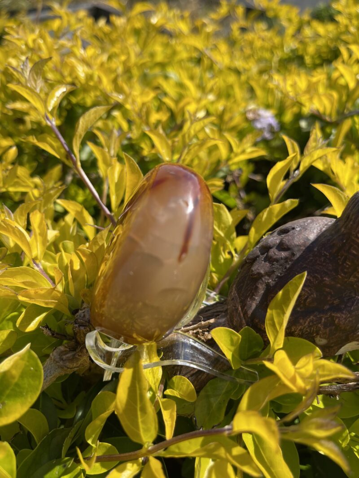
**What's the distance from my viewpoint to the clear acrylic stand at (169, 354)?**
Seen from the camera, the clear acrylic stand at (169, 354) lies at a depth of 26.4 cm.

**Before I do anything, I need to know how wide the amber colored stone at (155, 256) is.**
A gripper closing on the amber colored stone at (155, 256) needs an opening of about 3.2 cm.

**Tell me how long the amber colored stone at (155, 256) is, end to end.**
End to end, the amber colored stone at (155, 256) spans about 5.9 cm.

**How distant is the green leaf at (136, 403) from the amber colored stone at (155, 256)?**
The distance separating the amber colored stone at (155, 256) and the green leaf at (136, 403) is roughly 4.7 cm.

